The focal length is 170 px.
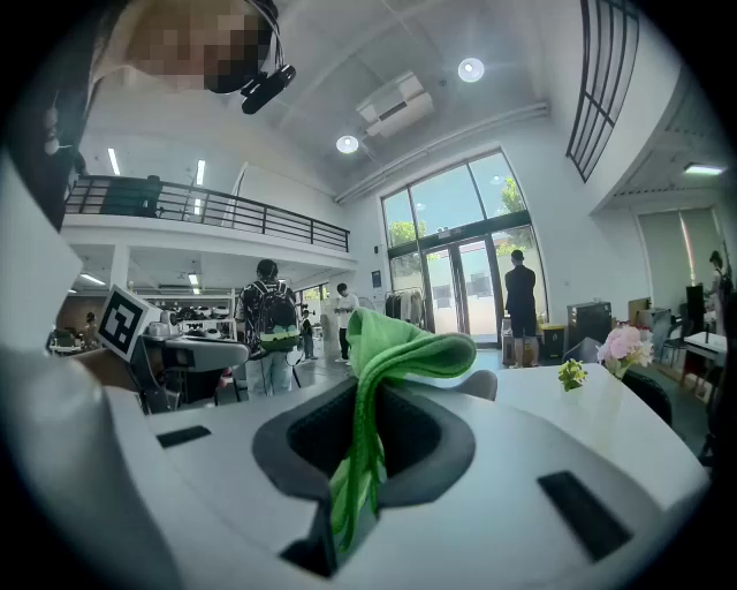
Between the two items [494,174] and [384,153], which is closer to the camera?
[494,174]

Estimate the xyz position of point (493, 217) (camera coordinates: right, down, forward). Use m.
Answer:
(2.569, -1.544, 2.955)

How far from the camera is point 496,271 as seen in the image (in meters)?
2.983

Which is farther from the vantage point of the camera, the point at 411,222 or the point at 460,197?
the point at 411,222

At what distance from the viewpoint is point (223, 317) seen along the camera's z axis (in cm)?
243.8

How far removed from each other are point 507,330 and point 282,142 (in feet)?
20.186

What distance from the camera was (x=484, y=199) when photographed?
3077 mm

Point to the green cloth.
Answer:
[386, 370]

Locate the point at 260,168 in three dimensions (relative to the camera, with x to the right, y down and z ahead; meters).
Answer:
(-2.629, -3.022, 3.314)

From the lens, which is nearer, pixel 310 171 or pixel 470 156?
pixel 470 156

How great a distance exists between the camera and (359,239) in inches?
188.93

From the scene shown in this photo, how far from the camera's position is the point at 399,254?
4.360 m

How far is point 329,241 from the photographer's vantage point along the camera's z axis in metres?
4.561

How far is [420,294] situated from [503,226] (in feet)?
7.396

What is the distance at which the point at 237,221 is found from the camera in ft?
9.299

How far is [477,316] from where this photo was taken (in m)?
3.257

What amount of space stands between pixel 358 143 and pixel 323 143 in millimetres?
942

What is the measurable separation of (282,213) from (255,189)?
2.906 ft
